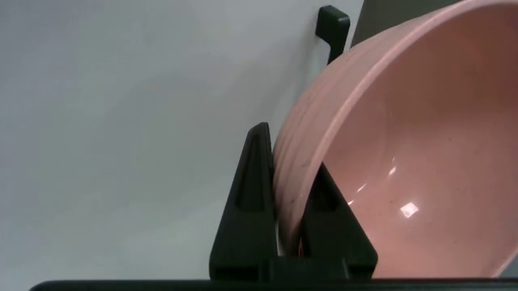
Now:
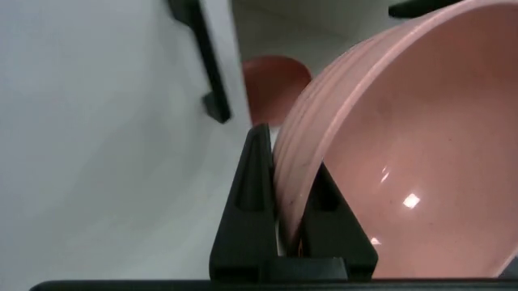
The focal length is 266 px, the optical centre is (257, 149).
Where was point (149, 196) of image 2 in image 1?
[228, 168]
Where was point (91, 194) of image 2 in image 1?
[197, 150]
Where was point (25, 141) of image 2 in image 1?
[186, 95]
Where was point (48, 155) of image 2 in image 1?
[192, 110]
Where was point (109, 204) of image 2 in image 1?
[203, 163]
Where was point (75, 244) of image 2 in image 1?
[168, 186]
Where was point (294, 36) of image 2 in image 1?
hidden
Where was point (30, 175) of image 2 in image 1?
[175, 120]
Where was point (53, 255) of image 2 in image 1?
[153, 188]
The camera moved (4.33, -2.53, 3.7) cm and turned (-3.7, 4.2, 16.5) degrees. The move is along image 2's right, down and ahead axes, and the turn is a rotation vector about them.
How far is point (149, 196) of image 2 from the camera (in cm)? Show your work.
In image 1: (228, 168)
Lens distortion: small
Without the rotation = (228, 168) rotated by (3.7, -4.2, -16.5) degrees = (213, 161)
Parallax in x = 213 - 149 = 64 px
Pixels from centre = 213 - 257 = -44 px
Depth = (focal length · move right - pixels from centre · move ahead) / parallax = (266 · 4.33 - (-44) · 3.7) / 64 = (1151.78 - (-162.8)) / 64 = 1314.58 / 64 = 20.5 cm
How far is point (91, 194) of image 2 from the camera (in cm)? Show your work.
In image 1: (197, 150)
Lens distortion: small
Without the rotation = (197, 150) rotated by (3.7, -4.2, -16.5) degrees = (177, 153)
Parallax in x = 177 - 91 = 86 px
Pixels from centre = 177 - 257 = -80 px
Depth = (focal length · move right - pixels from centre · move ahead) / parallax = (266 · 4.33 - (-80) · 3.7) / 86 = (1151.78 - (-296)) / 86 = 1447.78 / 86 = 16.8 cm
